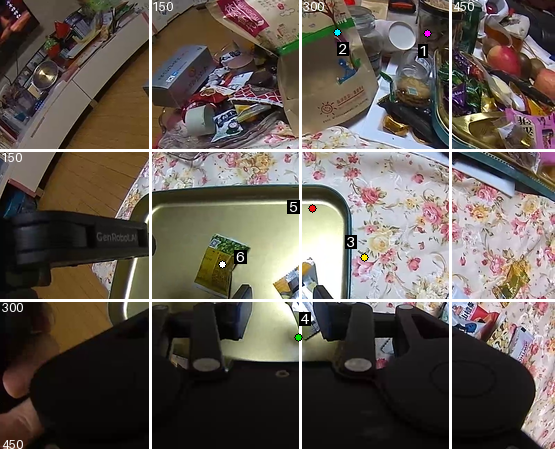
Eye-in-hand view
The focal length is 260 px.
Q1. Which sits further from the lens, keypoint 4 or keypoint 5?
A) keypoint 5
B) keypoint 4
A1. A)

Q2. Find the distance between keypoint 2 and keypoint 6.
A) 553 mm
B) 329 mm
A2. B)

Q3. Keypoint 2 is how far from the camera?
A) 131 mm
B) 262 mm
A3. B)

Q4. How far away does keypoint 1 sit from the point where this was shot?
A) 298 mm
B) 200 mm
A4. A)

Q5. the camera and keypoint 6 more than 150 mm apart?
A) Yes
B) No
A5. A)

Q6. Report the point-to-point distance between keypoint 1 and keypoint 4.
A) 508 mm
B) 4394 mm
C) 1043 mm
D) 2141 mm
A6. A)

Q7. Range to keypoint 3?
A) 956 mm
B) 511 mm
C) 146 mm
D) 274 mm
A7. D)

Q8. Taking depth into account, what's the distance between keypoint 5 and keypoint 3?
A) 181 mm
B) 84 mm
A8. B)

